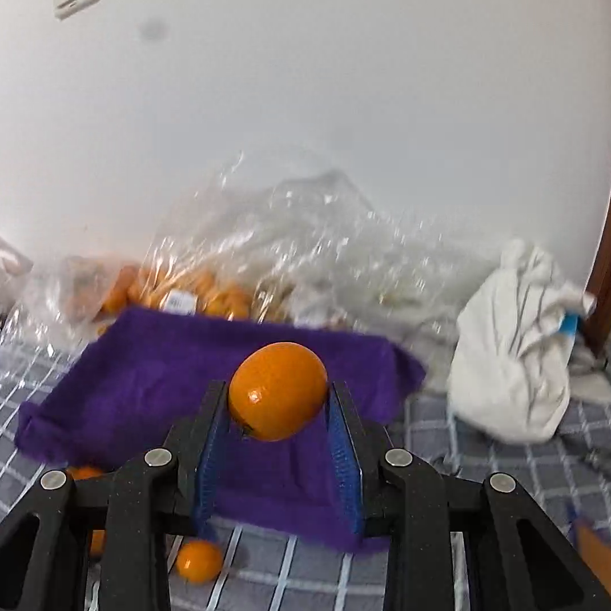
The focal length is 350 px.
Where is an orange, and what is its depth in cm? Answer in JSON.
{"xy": [278, 388], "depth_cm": 10.4}
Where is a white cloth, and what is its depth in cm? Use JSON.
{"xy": [507, 375], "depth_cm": 25.0}
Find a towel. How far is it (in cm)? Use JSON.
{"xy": [145, 375], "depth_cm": 37.9}
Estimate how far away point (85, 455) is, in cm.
25.6
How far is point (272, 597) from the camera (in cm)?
18.0
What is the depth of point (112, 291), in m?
0.484
